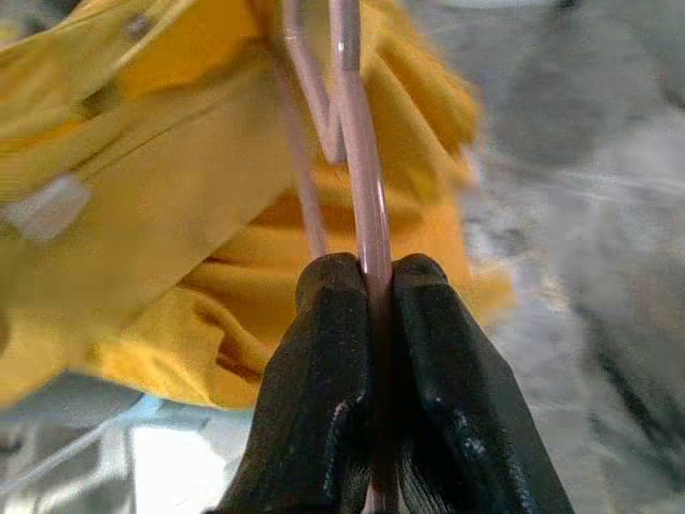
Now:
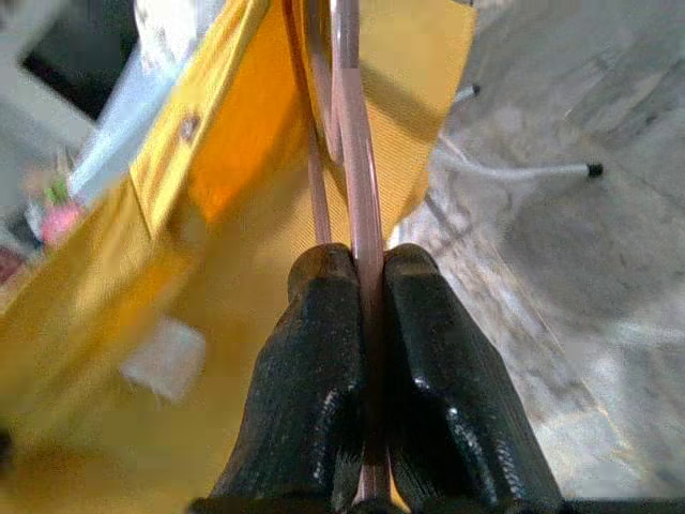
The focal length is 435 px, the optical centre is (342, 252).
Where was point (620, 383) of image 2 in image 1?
[549, 221]
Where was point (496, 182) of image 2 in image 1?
[448, 14]
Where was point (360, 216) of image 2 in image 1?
moved
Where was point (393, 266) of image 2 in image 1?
on the gripper
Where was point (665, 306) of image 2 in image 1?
[601, 147]
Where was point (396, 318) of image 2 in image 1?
on the gripper
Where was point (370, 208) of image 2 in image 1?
moved
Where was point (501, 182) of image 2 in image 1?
[454, 14]
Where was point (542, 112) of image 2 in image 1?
out of view
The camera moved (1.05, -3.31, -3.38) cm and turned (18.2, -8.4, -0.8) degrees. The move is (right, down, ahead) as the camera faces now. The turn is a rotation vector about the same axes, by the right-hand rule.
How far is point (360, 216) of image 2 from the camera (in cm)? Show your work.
Same point in image 1: it moved, so can't triangulate
Depth by eye ≈ 8.2 cm
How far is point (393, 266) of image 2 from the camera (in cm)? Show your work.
Same point in image 1: it moves with the camera, so can't triangulate
Depth by eye ≈ 7.8 cm
